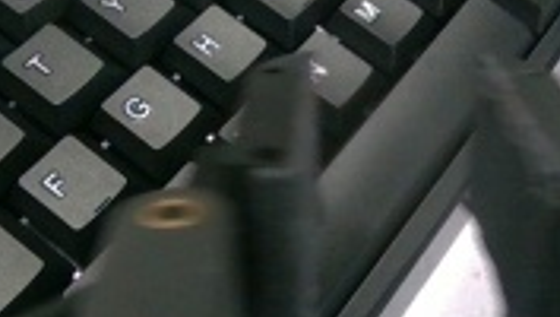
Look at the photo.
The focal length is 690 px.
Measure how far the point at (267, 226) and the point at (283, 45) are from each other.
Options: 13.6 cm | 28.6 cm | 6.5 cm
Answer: 6.5 cm
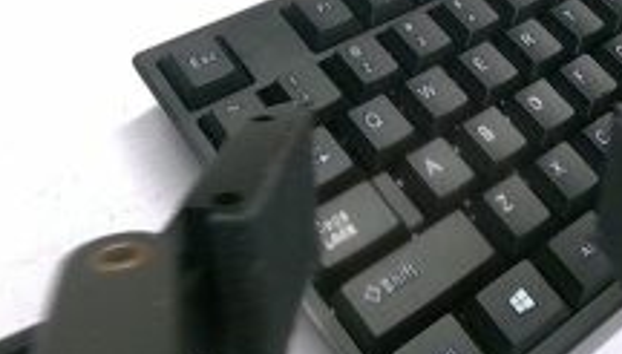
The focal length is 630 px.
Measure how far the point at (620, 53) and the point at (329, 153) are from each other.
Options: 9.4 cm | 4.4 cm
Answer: 9.4 cm
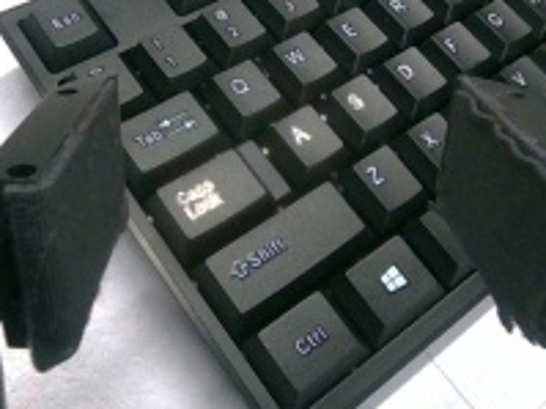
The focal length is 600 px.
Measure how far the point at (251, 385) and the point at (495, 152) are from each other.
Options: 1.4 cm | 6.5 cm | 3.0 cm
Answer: 6.5 cm
